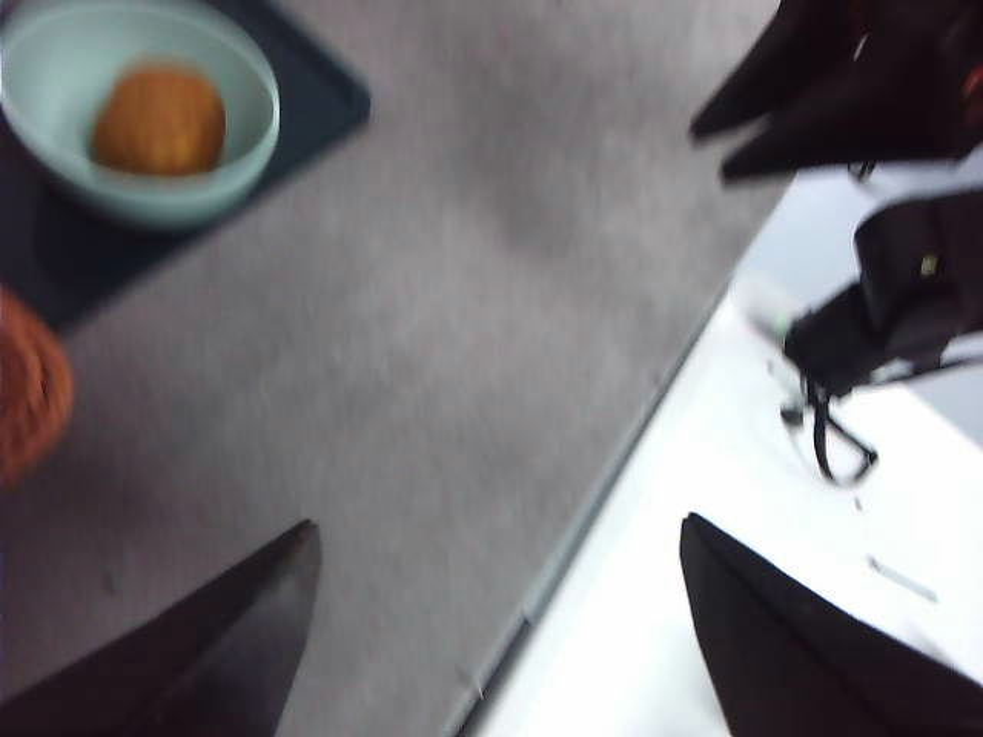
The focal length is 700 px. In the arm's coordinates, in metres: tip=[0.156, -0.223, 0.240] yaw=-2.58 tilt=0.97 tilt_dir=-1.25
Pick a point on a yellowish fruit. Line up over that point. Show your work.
Yellowish fruit: pixel (160, 122)
Spot straight below the gripper: (335, 702)
Error right in the image ≈ -0.122 m
Error up in the image ≈ 0.241 m
Image right, in the arm's axes = (cos(yaw), sin(yaw)) = (cos(-2.58), sin(-2.58)) = (-0.846, -0.533)
Image up, in the arm's axes = (-sin(yaw), cos(yaw)) = (0.533, -0.846)
Move = error right × image right + error up × image up = -0.122 × (-0.846, -0.533) + 0.241 × (0.533, -0.846) = (0.232, -0.139) m
New position = tip + move = (0.156, -0.223) + (0.232, -0.139) = (0.388, -0.362) m
Length of the move = √(0.232² + (-0.139)²) = 0.270 m
Lined up before moving (within 0.02 m)? 0.270 ≥ 0.02, so no
